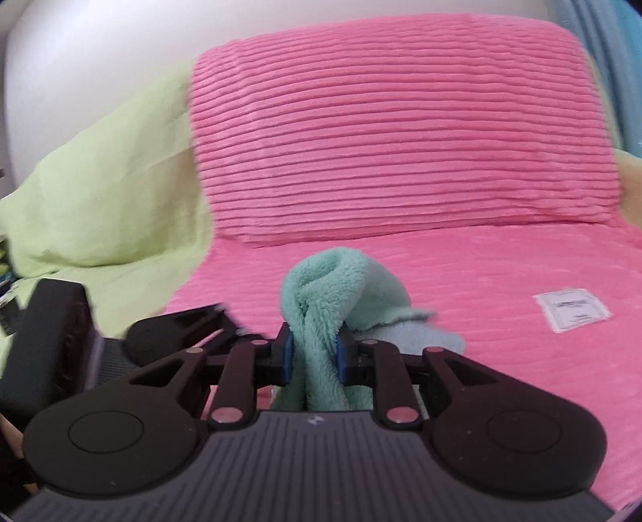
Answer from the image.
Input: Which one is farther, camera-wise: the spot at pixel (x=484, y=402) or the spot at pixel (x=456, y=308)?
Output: spot at pixel (x=456, y=308)
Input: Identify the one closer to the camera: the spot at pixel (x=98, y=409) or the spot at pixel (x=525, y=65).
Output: spot at pixel (x=98, y=409)
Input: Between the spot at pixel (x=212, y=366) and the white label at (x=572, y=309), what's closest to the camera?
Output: spot at pixel (x=212, y=366)
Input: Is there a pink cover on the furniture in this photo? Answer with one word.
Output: Yes
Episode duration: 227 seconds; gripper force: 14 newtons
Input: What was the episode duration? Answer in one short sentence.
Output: The episode duration was 227 seconds.
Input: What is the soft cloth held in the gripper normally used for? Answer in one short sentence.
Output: It is normally used for wiping or drying things.
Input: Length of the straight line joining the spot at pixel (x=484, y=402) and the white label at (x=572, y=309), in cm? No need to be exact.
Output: 30
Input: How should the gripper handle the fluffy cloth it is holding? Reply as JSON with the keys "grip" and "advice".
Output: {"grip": "gentle but firm", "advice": "Pinch a thick fold of the cloth and lift it slowly so it does not slip or snag."}
